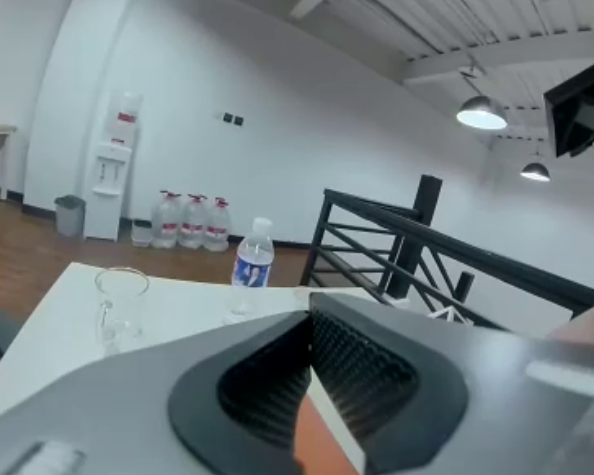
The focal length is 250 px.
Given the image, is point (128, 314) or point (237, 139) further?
point (237, 139)

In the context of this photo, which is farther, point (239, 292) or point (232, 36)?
point (232, 36)

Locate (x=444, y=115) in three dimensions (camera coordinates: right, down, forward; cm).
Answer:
(250.5, -194.6, 338.7)

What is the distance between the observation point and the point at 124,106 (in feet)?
5.223

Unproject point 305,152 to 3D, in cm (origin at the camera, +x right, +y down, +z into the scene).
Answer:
(10.5, -98.2, 273.7)

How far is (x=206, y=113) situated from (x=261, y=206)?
1.185 m

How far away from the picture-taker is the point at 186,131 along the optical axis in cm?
218.8

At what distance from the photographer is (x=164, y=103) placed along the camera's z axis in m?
1.988

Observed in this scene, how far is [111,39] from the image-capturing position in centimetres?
142.0

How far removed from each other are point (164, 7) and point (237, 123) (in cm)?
144.3

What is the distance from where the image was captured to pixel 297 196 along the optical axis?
9.516 feet

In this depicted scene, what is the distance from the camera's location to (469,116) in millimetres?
1859

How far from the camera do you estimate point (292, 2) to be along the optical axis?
1.957 m

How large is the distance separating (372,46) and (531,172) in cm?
324.6

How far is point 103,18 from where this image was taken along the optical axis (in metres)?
1.281

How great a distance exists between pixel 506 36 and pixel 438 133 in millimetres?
1994

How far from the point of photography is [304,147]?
8.893 feet

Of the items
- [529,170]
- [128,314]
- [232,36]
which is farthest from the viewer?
[529,170]

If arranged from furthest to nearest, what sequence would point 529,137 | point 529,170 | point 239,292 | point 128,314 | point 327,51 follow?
point 529,137 → point 529,170 → point 327,51 → point 239,292 → point 128,314

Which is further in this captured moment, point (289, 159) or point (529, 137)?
point (529, 137)

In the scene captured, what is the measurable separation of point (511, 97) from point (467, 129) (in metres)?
1.184

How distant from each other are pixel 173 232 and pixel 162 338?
6.917ft

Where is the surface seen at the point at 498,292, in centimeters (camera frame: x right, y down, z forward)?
(336.3, 110.7, 356.4)
